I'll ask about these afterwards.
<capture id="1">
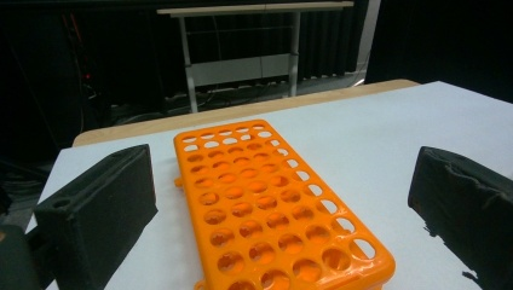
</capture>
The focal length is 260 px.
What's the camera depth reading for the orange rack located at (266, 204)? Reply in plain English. Along the camera's viewing axis, the orange rack located at (266, 204) is 9.1 inches out.
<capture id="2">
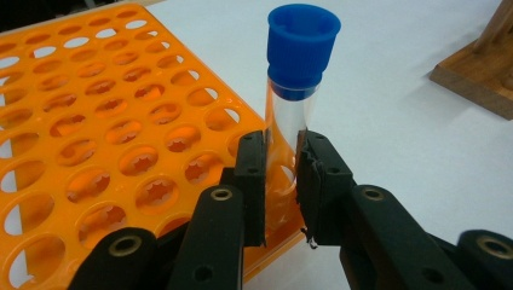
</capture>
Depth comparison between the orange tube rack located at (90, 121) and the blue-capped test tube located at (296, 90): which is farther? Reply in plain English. Of the orange tube rack located at (90, 121) and the blue-capped test tube located at (296, 90), the one with the larger depth is the orange tube rack.
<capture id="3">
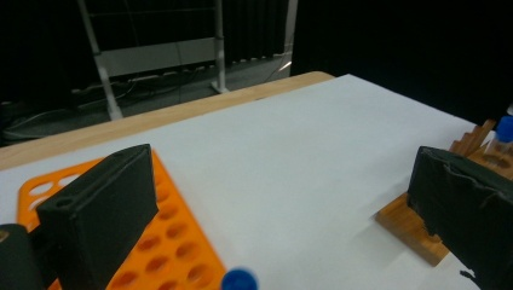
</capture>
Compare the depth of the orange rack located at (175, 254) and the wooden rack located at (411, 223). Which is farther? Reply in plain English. Of the orange rack located at (175, 254) and the wooden rack located at (411, 223), the one farther from the camera is the wooden rack.
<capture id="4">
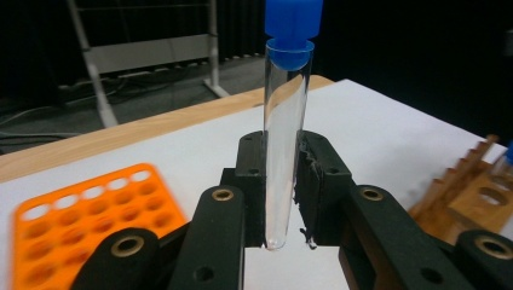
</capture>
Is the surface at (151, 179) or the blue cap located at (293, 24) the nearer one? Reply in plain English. Between the surface at (151, 179) and the blue cap located at (293, 24), the one that comes first in depth is the blue cap located at (293, 24).
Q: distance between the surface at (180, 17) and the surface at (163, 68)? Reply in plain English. The distance from the surface at (180, 17) to the surface at (163, 68) is 17.1 inches.
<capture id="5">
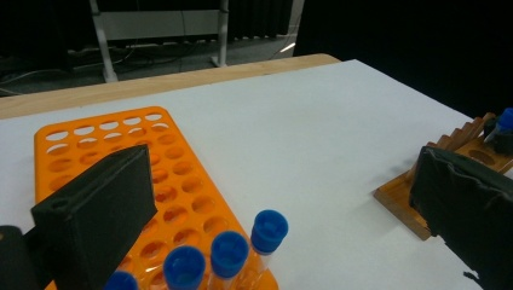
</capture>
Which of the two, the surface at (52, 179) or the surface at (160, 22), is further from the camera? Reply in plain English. Between the surface at (52, 179) and the surface at (160, 22), the one lying at greater depth is the surface at (160, 22).
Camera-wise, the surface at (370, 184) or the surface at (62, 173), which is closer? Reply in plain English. Between the surface at (370, 184) and the surface at (62, 173), the one more in the foreground is the surface at (62, 173).
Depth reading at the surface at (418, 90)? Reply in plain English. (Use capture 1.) The image puts the surface at (418, 90) at a depth of 23.3 inches.
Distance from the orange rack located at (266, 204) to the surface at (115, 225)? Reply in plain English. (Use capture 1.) The surface at (115, 225) and the orange rack located at (266, 204) sit about 6.7 inches from each other.
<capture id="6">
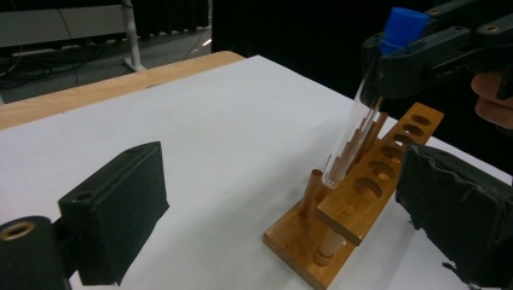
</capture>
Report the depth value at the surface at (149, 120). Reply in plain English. The surface at (149, 120) lies at roughly 14.4 inches from the camera.
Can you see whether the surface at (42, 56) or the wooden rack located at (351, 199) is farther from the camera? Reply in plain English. Between the surface at (42, 56) and the wooden rack located at (351, 199), the object deeper in the scene is the surface at (42, 56).
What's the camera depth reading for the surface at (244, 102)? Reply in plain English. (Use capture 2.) Along the camera's viewing axis, the surface at (244, 102) is 5.7 inches out.
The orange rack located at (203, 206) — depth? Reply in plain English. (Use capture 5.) The depth of the orange rack located at (203, 206) is 8.4 inches.
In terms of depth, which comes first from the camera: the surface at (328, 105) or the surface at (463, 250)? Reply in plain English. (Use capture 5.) Of the surface at (328, 105) and the surface at (463, 250), nearest the camera position is the surface at (463, 250).
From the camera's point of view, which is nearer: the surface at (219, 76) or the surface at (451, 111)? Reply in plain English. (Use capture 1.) Comparing the surface at (219, 76) with the surface at (451, 111), the nearer to the camera is the surface at (451, 111).
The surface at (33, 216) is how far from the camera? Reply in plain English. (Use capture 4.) The camera is separated from the surface at (33, 216) by 9.3 inches.
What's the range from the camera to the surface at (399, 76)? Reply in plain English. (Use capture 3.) The range from the camera to the surface at (399, 76) is 41.8 inches.
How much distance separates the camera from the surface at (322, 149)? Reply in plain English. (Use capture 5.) The z-distance from the camera to the surface at (322, 149) is 14.3 inches.
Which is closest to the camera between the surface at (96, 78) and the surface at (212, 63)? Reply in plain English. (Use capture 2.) Of the surface at (96, 78) and the surface at (212, 63), the lower depth value goes to the surface at (96, 78).
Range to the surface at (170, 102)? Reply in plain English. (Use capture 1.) The surface at (170, 102) appears at a camera distance of 85.1 inches.
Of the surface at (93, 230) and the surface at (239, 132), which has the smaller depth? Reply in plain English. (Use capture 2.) Of the surface at (93, 230) and the surface at (239, 132), nearest the camera position is the surface at (93, 230).
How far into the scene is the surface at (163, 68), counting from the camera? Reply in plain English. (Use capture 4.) In camera coordinates, the surface at (163, 68) has a depth of 85.3 inches.
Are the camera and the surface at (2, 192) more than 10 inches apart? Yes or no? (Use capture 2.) No
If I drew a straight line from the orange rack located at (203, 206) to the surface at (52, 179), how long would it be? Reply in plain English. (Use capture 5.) The orange rack located at (203, 206) and the surface at (52, 179) are 4.8 inches apart.
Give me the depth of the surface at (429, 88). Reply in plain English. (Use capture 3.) The distance from the camera to the surface at (429, 88) is 38.2 inches.
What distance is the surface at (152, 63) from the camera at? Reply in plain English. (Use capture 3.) The camera depth at the surface at (152, 63) is 65.4 inches.
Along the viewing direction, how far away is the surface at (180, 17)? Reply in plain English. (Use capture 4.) In camera coordinates, the surface at (180, 17) has a depth of 76.4 inches.
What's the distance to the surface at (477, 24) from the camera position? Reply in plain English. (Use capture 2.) From the lens, the surface at (477, 24) is about 11.5 inches away.
